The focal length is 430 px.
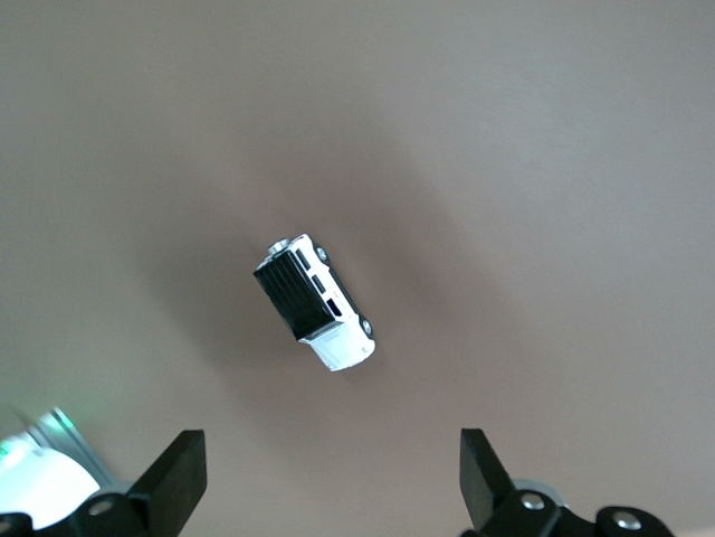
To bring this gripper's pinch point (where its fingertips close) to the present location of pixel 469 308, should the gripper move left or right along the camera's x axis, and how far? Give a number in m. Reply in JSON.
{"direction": "right", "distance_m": 0.106}

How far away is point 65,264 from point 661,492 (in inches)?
24.81

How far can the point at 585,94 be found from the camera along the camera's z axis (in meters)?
0.32

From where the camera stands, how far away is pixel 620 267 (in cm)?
34.5

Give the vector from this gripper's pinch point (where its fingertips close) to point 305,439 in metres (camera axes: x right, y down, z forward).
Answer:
(-0.048, 0.112, 0.290)

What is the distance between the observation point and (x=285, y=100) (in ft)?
1.22

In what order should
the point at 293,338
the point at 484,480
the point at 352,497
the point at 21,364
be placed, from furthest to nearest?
1. the point at 21,364
2. the point at 352,497
3. the point at 293,338
4. the point at 484,480

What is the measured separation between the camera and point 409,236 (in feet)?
1.24

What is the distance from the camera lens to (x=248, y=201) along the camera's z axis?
0.40 metres

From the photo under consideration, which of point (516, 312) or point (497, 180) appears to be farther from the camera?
point (516, 312)

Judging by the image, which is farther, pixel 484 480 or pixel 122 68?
pixel 122 68

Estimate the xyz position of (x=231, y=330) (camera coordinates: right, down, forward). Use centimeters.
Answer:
(-13.2, 5.8, 44.1)

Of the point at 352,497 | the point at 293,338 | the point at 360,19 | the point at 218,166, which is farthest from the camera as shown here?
the point at 352,497

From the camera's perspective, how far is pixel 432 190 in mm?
363

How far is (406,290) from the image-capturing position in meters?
0.39

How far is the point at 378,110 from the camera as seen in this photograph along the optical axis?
35.6cm

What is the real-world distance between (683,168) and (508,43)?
160mm

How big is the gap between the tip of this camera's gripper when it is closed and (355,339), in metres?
0.21

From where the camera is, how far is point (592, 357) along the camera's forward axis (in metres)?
0.37

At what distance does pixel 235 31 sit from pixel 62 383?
1.449 ft

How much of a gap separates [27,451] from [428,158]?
590 mm

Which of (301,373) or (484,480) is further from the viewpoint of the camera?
(301,373)

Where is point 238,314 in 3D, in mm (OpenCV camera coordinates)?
(-123, 42, 435)

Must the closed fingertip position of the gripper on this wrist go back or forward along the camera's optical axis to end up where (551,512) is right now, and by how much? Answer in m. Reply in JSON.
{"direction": "back", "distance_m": 0.065}

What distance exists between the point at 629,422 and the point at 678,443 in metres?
0.04

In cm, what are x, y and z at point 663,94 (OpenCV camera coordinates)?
(21.8, -12.9, 31.0)

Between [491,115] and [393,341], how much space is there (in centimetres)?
21.1
